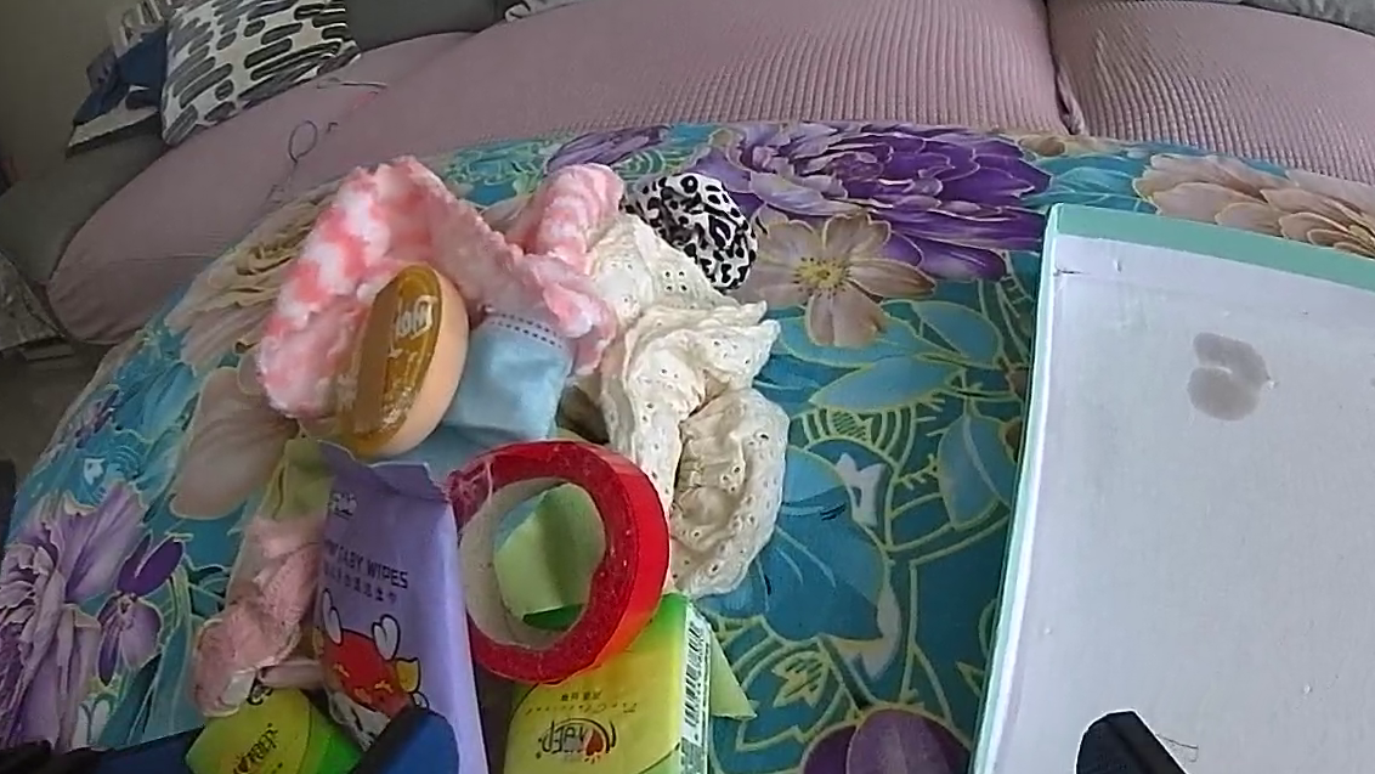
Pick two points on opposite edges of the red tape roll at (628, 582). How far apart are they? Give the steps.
Physical size ≈ 5.0 cm
Edge pixels: (545, 441), (583, 670)
Apparent size = √((583 − 545)² + (670 − 441)²) = 232 px
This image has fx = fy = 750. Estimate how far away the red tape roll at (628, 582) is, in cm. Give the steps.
Distance from the camera = focal length × physical size / apparent size = 750 × 5.0 / 232 = 16.2 cm
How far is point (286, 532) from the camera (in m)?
0.167
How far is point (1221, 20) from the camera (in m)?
0.473
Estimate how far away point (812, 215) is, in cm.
32.5
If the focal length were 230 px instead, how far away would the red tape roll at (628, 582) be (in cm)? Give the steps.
Distance from the camera = focal length × physical size / apparent size = 230 × 5.0 / 232 = 5.0 cm
